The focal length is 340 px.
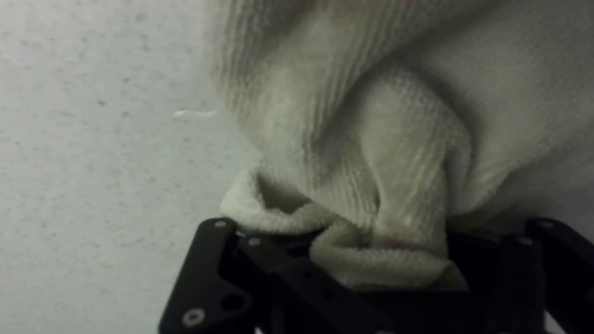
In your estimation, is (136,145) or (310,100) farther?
(136,145)

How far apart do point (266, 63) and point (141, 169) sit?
7.8cm

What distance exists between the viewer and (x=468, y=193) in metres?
0.119

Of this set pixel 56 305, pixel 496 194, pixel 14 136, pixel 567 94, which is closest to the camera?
pixel 567 94

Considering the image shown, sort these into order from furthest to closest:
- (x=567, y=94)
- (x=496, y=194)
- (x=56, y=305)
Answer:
(x=56, y=305) > (x=496, y=194) > (x=567, y=94)

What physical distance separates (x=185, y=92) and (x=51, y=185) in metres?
0.094

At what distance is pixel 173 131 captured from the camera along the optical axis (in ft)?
0.444

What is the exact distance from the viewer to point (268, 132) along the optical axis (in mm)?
119

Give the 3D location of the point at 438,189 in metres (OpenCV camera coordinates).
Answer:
(0.045, 0.007, 0.108)

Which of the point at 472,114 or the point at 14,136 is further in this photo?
the point at 14,136

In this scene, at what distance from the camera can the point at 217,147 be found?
0.137 meters

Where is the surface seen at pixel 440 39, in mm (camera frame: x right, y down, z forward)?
(42, -38, 100)

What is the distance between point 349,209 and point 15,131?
148 mm

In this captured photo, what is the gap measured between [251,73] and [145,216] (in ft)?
0.318

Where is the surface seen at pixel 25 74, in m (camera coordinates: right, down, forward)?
(-0.106, -0.036, 0.132)

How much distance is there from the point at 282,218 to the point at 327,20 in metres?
0.068

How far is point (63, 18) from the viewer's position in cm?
11.7

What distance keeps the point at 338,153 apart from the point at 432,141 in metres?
0.030

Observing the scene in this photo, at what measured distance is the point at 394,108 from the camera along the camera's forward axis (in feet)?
0.344

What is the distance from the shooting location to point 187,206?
159 millimetres

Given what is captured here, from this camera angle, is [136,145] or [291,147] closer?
[291,147]

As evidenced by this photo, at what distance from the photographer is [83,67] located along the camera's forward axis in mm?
126

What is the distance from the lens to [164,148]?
141mm
